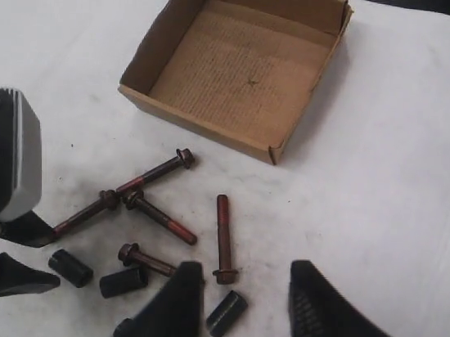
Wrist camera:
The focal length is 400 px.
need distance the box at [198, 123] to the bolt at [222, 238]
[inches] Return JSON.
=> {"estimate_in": 3.8}
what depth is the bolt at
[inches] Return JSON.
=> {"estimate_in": 12.9}
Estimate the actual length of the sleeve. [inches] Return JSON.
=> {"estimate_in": 1.4}
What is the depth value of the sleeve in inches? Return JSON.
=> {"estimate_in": 12.0}
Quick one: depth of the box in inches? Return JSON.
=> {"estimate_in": 13.1}
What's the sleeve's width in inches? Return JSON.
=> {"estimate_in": 0.7}
